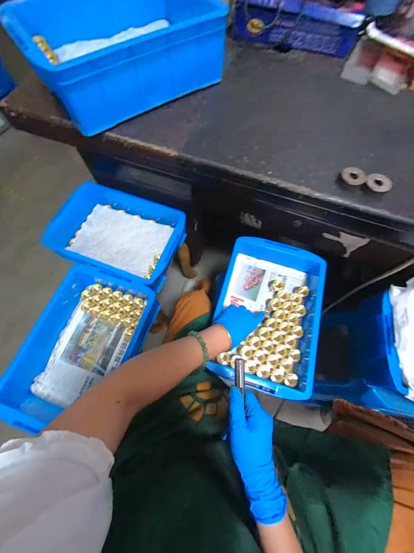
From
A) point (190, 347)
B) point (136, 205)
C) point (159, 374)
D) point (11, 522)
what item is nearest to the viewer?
point (11, 522)

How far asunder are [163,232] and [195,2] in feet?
1.77

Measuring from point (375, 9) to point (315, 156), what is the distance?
0.47 meters

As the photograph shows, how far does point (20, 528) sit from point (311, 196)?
0.51m

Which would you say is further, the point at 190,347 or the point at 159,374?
the point at 190,347

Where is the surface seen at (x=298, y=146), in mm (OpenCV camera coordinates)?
(175, -249, 414)

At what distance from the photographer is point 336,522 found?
1.110 feet

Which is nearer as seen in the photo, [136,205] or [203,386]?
[203,386]

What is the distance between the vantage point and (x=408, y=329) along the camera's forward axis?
0.62 metres

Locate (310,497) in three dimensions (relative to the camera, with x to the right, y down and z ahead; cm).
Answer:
(17.7, 37.8, 36.9)

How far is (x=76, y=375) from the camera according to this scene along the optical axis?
55.0 cm

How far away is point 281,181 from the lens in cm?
38.8

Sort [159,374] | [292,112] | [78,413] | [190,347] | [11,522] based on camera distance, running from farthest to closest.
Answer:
[292,112]
[190,347]
[159,374]
[78,413]
[11,522]

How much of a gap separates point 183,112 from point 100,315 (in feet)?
1.75

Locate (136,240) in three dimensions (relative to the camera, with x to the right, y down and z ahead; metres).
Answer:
(-0.221, -0.114, 0.673)

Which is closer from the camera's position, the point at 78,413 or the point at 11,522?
the point at 11,522

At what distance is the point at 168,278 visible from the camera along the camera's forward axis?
3.667 ft

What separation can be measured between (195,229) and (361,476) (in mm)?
680

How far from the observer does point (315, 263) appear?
566 mm

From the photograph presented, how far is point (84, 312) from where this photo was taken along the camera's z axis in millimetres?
590

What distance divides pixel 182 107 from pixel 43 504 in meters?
0.61

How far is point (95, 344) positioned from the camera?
579 mm

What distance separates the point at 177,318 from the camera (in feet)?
1.84
